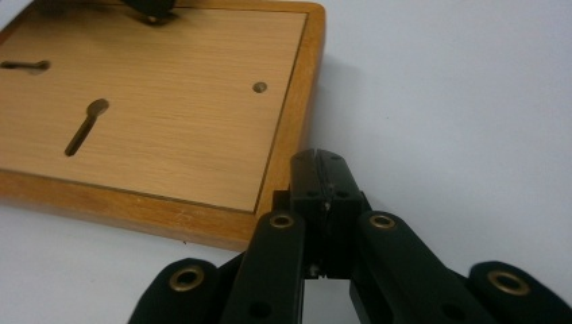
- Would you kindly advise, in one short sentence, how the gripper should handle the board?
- Please grip it gently but firmly by its raised edge and keep it level.
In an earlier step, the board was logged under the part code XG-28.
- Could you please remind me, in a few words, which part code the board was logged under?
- Part code XG-28
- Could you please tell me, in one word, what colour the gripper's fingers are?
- Black
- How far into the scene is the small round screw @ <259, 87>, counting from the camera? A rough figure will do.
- 4 in
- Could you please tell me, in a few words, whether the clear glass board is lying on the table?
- Yes, but it looks wooden, not glass.
